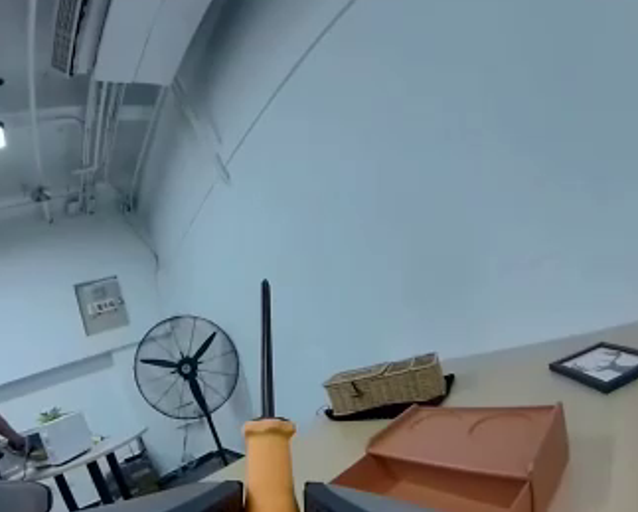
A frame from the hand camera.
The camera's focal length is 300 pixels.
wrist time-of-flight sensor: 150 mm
Estimate depth: the container at (465,463). Report lengths in feet. Number only. -> 0.9
What distance is the spot at pixel (328,265) from the camera at in feet? Number only. -> 4.4
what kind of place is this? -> It's an indoor room with pale walls, exposed ceiling pipes and a light tan tabletop in the foreground.
Along the viewing direction, how far away is the spot at pixel (356,103) in feet? Number only. -> 3.8
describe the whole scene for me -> A tool with an orange handle and a dark shaft points upward between the gripper's fingers. Next to it on a tan table are a reddish-brown box, a wicker basket and a framed picture. A large black fan and another table with a white box-shaped object and a small plant are in the background.
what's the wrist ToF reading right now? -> 150 mm
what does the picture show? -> A gripper's view of an orange-handled tool held upright near a table with a brown box, a woven basket and a picture frame, with a black fan behind.
